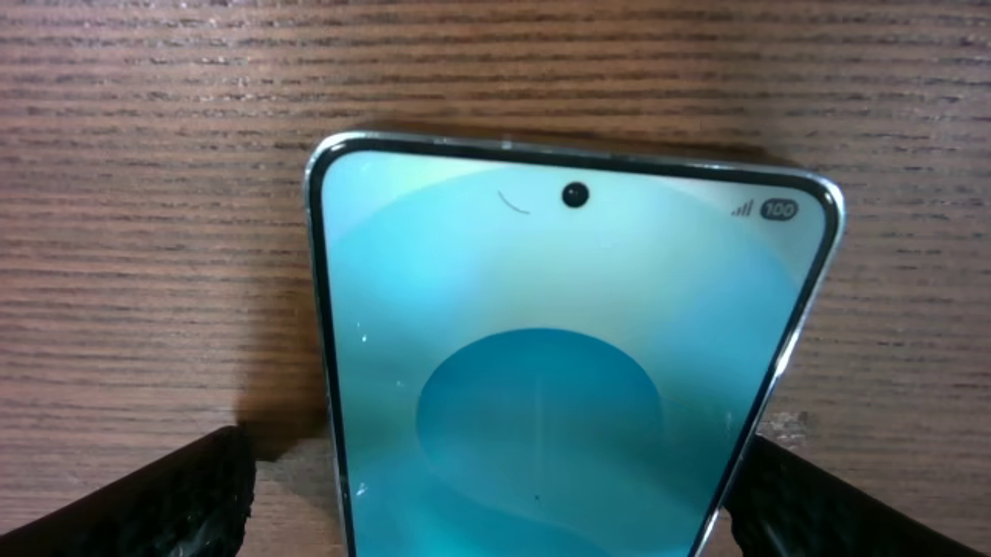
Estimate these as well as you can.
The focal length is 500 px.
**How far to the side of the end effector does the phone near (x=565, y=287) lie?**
11 mm right

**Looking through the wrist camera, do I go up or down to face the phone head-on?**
up

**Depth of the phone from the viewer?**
72 mm

